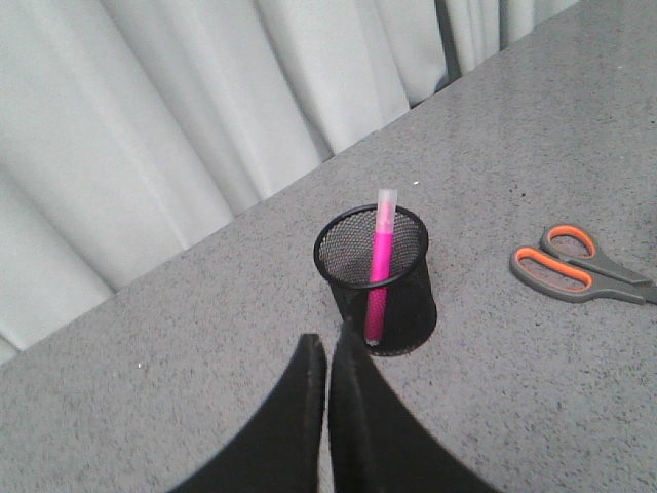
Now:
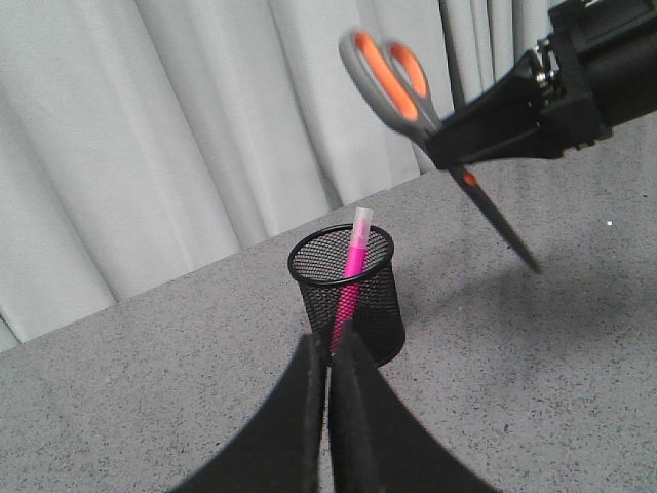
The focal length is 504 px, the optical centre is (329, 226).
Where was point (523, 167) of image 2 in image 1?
[519, 93]
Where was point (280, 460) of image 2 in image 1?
on the gripper
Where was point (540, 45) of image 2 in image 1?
moved
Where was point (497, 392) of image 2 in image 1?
[543, 367]
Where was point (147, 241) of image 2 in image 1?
[134, 225]
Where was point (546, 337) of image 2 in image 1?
[581, 299]
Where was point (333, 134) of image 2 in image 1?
[320, 78]
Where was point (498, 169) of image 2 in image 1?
[493, 97]
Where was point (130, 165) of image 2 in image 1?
[103, 148]
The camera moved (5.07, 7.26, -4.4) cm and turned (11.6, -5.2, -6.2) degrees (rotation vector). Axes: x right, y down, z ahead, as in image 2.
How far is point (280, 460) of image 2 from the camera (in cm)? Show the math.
In image 1: it moves with the camera, so can't triangulate
Estimated depth ≈ 6.6 cm
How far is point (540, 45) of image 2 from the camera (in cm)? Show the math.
In image 1: it moved, so can't triangulate
Estimated depth ≈ 24.6 cm
